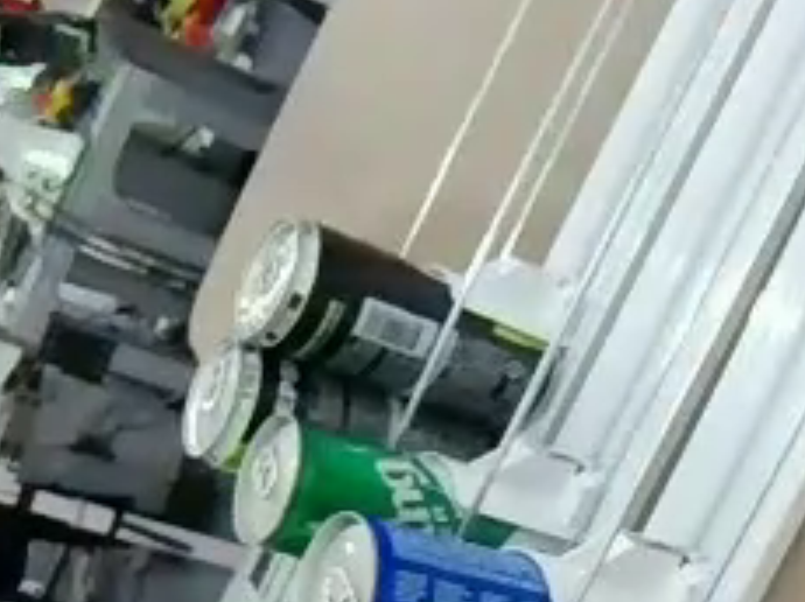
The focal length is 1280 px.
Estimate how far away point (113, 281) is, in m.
2.839
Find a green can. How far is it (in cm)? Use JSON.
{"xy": [306, 477], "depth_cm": 45.1}
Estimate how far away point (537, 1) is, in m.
0.718
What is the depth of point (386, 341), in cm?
51.9
